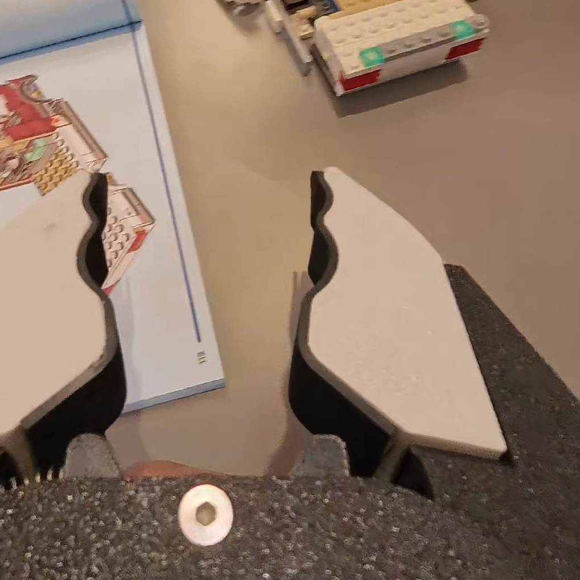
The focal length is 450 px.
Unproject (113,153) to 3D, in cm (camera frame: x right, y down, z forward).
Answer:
(-8.3, -6.5, 19.2)

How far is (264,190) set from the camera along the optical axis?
0.20 meters

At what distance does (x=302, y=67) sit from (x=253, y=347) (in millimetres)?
136

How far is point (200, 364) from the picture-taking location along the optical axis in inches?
6.73

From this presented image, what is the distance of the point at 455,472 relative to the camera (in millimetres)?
67

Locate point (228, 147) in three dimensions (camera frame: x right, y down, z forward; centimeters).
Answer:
(-3.0, -6.8, 20.1)

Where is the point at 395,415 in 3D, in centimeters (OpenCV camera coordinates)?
(1.3, 1.6, 7.2)

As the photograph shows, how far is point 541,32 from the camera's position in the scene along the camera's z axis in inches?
8.90

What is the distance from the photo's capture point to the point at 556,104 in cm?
21.4

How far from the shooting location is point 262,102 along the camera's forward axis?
0.21 meters

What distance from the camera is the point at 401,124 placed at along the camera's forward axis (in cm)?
20.8

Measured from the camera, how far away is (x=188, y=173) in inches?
7.73

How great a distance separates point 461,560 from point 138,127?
196 mm

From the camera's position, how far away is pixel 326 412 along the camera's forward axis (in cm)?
7.7
